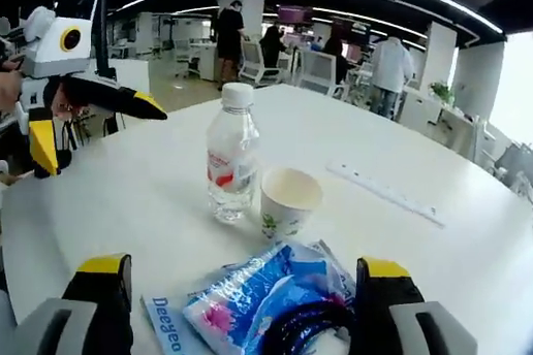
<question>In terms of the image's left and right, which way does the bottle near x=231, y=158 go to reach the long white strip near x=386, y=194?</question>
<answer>right</answer>
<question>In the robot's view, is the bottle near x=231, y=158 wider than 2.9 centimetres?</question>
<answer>Yes</answer>
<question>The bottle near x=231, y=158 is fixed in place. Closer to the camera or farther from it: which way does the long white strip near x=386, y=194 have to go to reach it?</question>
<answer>closer</answer>
